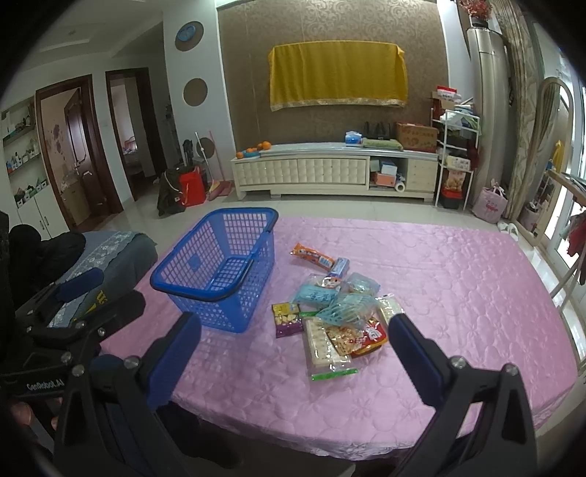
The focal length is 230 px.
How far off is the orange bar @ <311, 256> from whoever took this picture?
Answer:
approx. 48.3 centimeters
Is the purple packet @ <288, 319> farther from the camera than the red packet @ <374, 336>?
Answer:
yep
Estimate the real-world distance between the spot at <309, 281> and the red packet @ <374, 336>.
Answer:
approx. 16.1 centimeters
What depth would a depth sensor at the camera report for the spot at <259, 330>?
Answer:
approx. 36.0 centimeters
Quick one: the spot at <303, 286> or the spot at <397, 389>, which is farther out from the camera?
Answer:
the spot at <303, 286>
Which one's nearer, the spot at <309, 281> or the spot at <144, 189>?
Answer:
the spot at <309, 281>
